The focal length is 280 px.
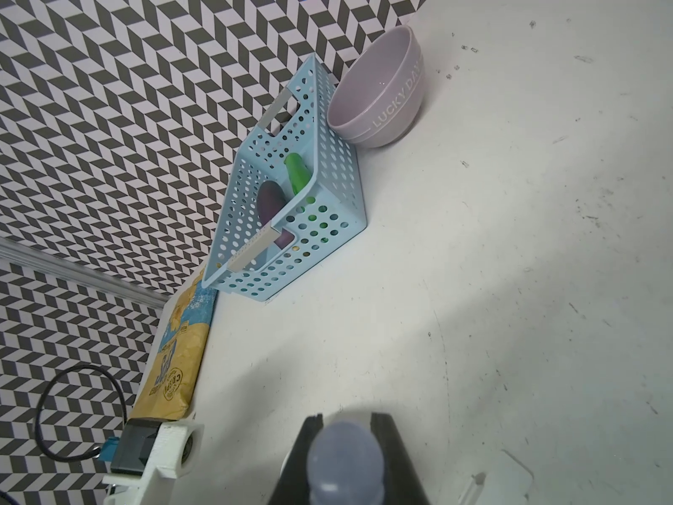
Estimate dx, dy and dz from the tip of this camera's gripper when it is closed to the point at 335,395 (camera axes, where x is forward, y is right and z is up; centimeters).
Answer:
(13.4, 0.1, -5.6)

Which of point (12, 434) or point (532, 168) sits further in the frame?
point (12, 434)

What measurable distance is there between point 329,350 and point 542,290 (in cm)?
16.8

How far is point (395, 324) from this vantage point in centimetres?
21.8

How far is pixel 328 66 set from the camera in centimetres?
47.5

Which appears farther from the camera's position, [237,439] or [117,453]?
[237,439]

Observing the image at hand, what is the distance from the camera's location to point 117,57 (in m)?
0.431

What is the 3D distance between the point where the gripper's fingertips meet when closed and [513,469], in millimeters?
109

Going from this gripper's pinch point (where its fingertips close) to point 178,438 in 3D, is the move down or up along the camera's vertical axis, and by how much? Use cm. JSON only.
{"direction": "down", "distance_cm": 6.3}

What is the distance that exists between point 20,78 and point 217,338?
47.3 centimetres

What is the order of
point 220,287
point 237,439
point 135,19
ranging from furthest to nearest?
point 135,19 > point 220,287 > point 237,439

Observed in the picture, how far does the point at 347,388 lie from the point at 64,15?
0.581m

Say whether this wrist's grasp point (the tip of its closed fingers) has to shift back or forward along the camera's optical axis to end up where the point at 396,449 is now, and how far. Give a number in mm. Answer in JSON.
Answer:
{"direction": "back", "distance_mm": 25}

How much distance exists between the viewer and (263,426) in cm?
27.0

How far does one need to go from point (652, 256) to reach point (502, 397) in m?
0.095

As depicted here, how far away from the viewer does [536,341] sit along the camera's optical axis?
0.503 ft

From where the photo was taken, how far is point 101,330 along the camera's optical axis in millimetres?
656

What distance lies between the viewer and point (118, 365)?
65.3 cm

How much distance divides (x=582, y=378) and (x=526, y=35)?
0.259 m

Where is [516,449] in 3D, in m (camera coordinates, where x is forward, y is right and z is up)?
(0.140, 0.090, -0.092)

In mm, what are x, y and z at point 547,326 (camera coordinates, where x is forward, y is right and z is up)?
(153, 113, -37)

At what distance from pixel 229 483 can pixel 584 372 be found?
0.306 metres

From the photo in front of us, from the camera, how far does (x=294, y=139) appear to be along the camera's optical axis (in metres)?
0.494

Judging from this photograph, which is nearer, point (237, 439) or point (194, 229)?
point (237, 439)

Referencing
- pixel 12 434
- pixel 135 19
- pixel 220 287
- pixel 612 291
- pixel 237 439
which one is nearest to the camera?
pixel 612 291

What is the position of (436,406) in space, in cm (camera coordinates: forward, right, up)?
(17.3, 6.2, -8.9)

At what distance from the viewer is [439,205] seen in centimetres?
23.7
